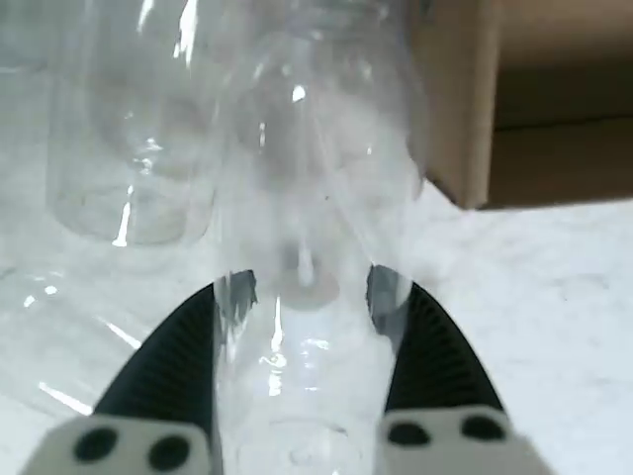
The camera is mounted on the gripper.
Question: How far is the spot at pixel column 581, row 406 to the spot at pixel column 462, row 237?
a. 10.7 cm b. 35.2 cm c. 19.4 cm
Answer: a. 10.7 cm

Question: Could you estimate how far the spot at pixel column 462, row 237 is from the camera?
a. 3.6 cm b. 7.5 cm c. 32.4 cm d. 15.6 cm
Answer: d. 15.6 cm

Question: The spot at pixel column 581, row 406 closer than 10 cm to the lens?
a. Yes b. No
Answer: b. No

